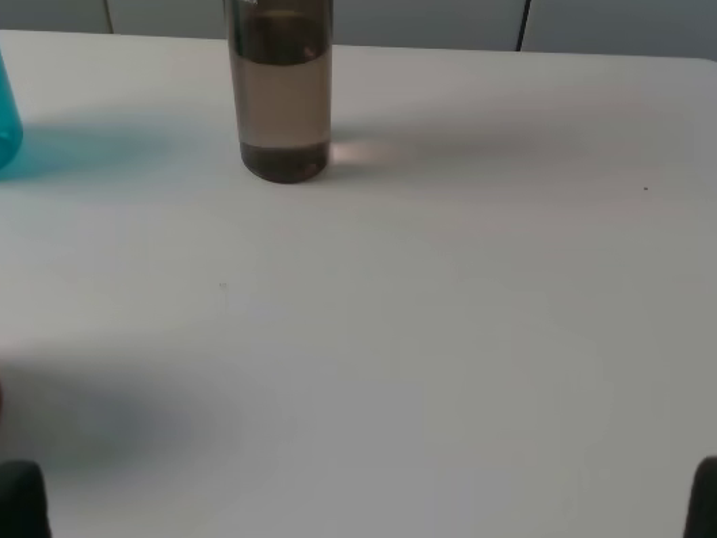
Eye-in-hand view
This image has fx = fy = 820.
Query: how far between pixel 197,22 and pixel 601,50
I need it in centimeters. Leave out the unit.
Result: 38.0
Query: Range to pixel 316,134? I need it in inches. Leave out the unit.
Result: 21.0
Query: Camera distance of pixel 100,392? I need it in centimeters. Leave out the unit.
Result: 42.4
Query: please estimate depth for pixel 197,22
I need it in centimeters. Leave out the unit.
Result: 79.0
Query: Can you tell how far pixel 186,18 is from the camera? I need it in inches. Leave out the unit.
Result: 30.9
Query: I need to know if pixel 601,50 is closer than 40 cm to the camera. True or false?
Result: False.
